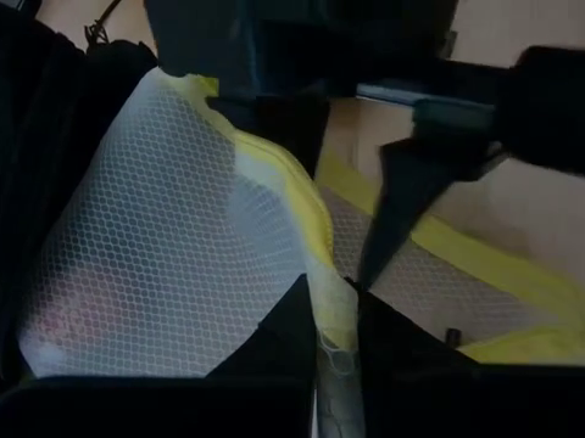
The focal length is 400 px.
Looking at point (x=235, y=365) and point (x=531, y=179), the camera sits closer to point (x=235, y=365).
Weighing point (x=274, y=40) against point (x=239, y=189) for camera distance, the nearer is point (x=274, y=40).
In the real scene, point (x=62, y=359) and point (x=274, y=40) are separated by 181 mm, point to point.
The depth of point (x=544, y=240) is 191 mm.
